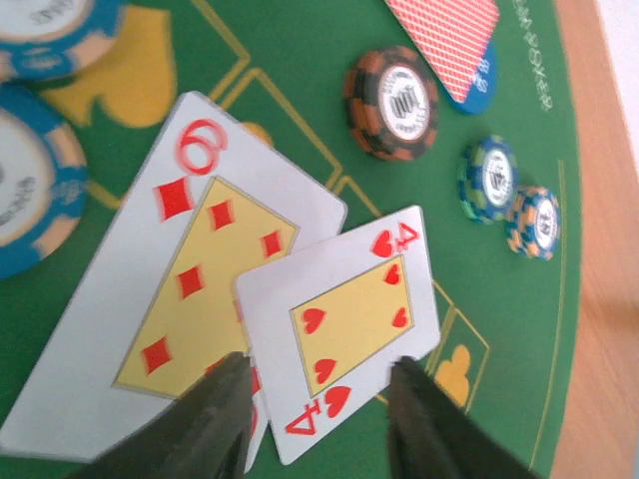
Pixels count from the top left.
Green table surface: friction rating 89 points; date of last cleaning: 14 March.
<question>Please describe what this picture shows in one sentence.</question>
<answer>Two face-up playing cards and several stacks of poker chips rest on a green gaming surface, with the dark tips of a gripper visible at the bottom edge.</answer>
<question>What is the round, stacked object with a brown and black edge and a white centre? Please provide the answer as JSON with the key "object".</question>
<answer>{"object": "stack of poker chips"}</answer>
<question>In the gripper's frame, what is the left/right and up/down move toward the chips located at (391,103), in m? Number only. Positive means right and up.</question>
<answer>(0.022, 0.056)</answer>
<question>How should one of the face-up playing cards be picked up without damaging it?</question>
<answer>Grip the card lightly by its edges and avoid bending or creasing it.</answer>
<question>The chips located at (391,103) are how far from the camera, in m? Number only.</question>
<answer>0.134</answer>
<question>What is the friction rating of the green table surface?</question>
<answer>89 points</answer>
